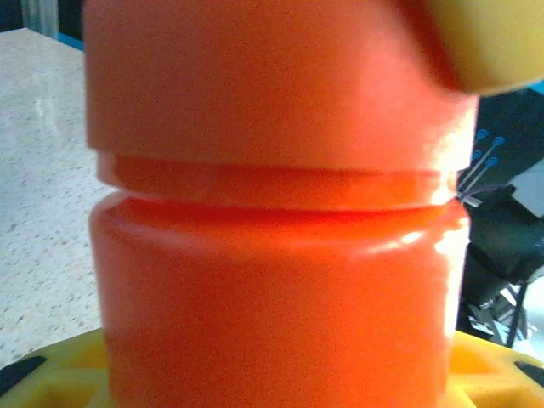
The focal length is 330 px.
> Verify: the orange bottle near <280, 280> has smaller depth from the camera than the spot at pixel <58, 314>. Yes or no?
yes
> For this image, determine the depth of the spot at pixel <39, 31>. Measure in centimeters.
~59.9 cm
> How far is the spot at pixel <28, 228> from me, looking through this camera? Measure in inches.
~11.4 in
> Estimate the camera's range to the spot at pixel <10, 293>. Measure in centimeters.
~24.5 cm
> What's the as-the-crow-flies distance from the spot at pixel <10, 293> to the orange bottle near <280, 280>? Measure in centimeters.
~28.7 cm
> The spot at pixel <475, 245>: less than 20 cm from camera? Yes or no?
no
